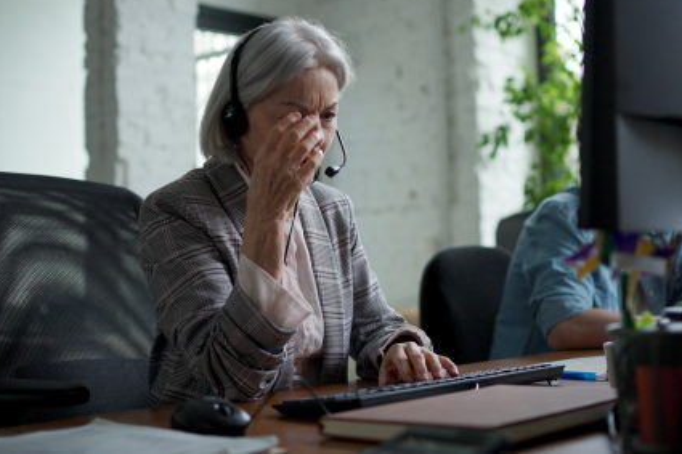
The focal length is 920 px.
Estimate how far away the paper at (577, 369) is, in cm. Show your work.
Endpoints: (554, 362), (606, 362)
Real size ≈ 7.0 cm
Size in the image = 606 − 554 = 52 px
Depth = focal length × real size / size in the image = 920 × 7.0 / 52 = 123.8 cm
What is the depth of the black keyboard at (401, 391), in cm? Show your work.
Endpoints: (279, 413), (564, 369)
Real size ≈ 29.6 cm
Size in the image = √((564 − 279)² + (413 − 369)²) = 288 px
Depth = focal length × real size / size in the image = 920 × 29.6 / 288 = 94.6 cm
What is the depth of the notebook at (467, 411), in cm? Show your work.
Endpoints: (320, 423), (610, 410)
Real size ≈ 25.1 cm
Size in the image = √((610 − 320)² + (423 − 410)²) = 290 px
Depth = focal length × real size / size in the image = 920 × 25.1 / 290 = 79.6 cm
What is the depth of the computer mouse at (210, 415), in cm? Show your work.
Endpoints: (172, 413), (251, 419)
Real size ≈ 7.2 cm
Size in the image = √((251 − 172)² + (419 − 413)²) = 79 px
Depth = focal length × real size / size in the image = 920 × 7.2 / 79 = 83.8 cm
